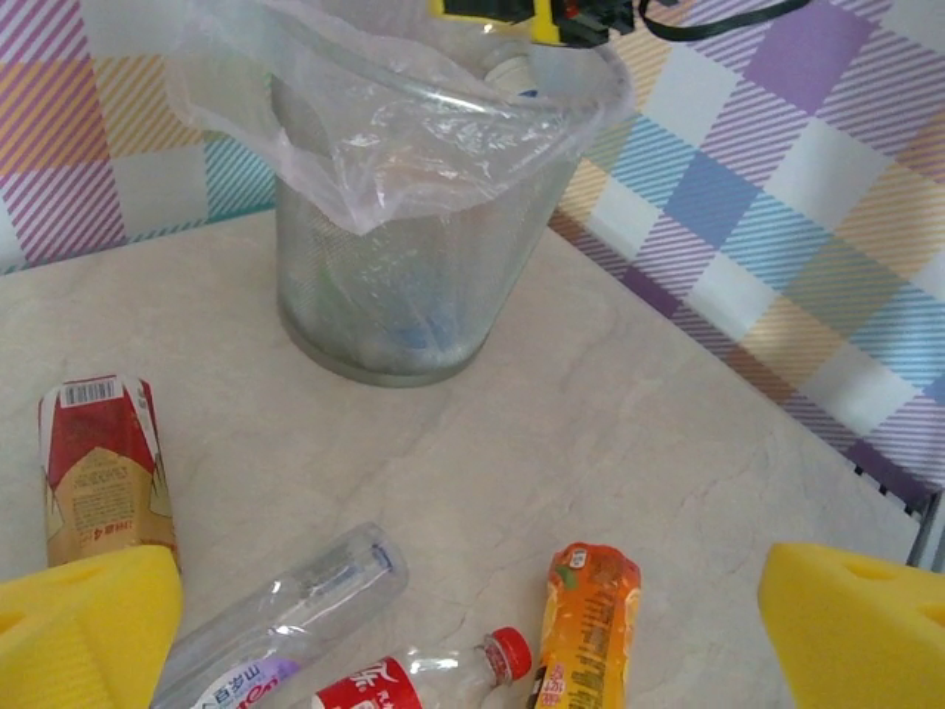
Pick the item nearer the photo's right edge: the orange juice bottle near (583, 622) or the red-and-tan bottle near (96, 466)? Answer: the orange juice bottle
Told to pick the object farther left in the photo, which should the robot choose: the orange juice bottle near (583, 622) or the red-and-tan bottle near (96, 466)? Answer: the red-and-tan bottle
